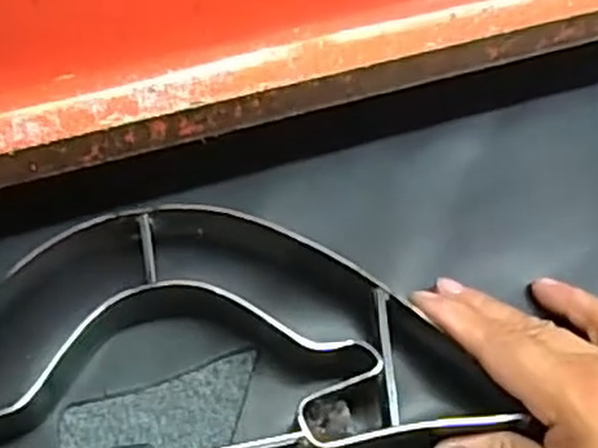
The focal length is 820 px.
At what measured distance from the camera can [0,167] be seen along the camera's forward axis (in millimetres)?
330

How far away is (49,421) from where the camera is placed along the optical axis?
0.336m

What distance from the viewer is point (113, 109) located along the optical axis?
0.337 meters

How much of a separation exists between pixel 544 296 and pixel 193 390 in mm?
165

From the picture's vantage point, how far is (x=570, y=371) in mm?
307

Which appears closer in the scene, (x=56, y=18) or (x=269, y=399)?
(x=56, y=18)

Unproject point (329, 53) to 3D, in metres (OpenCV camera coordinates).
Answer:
(0.013, -0.074, 0.361)

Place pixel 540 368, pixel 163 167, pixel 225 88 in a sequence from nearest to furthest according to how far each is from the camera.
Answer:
pixel 540 368 < pixel 225 88 < pixel 163 167

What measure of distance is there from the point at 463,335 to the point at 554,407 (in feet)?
0.146

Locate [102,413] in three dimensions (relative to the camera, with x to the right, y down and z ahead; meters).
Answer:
(-0.084, 0.081, 0.341)

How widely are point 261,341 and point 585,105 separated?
22.5 cm

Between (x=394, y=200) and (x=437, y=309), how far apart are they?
8.7cm

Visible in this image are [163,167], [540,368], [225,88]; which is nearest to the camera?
[540,368]

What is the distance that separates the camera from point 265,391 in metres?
0.353

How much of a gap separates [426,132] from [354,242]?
0.081m

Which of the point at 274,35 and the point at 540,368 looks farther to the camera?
the point at 274,35

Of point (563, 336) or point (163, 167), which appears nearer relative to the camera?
point (563, 336)

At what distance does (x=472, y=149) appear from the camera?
428 millimetres

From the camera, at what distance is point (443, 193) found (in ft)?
1.355

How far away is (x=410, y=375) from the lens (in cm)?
35.9

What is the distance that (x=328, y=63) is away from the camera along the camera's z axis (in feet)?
1.180

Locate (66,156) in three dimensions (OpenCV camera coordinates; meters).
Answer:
(-0.096, -0.028, 0.336)

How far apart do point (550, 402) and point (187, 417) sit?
0.148 metres
